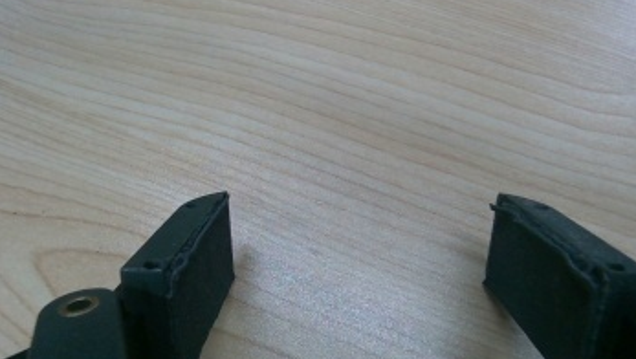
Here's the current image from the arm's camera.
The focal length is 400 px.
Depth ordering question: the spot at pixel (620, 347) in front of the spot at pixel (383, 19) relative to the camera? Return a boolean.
True
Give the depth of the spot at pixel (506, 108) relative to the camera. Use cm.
13.2 centimeters.
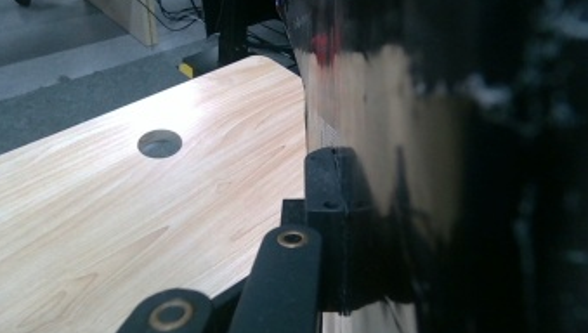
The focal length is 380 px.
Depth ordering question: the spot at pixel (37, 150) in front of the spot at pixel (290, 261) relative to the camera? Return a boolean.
False
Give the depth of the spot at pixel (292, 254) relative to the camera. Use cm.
7.1 centimeters.
